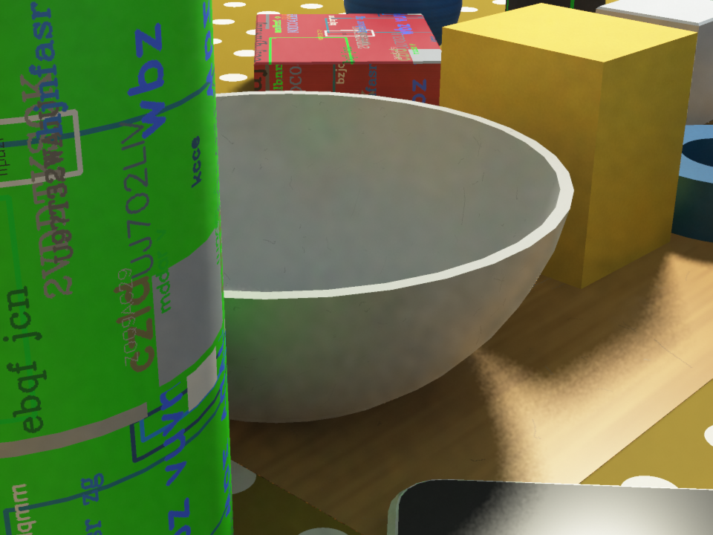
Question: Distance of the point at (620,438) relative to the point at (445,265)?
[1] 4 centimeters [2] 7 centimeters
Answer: 2

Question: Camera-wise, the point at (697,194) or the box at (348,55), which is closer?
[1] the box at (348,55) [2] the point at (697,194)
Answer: 2

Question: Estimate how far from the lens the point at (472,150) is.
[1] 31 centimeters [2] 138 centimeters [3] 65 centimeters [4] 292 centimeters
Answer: 1

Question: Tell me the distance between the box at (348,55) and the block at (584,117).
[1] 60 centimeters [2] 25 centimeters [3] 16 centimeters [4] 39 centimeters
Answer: 3

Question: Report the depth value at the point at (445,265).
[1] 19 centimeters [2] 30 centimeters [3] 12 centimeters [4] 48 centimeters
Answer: 2

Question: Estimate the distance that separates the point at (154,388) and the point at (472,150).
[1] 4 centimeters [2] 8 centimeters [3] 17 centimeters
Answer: 3

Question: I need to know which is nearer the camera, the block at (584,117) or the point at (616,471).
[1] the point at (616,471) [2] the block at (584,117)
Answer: 1

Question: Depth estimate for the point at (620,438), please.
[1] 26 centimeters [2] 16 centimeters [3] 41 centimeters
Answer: 1

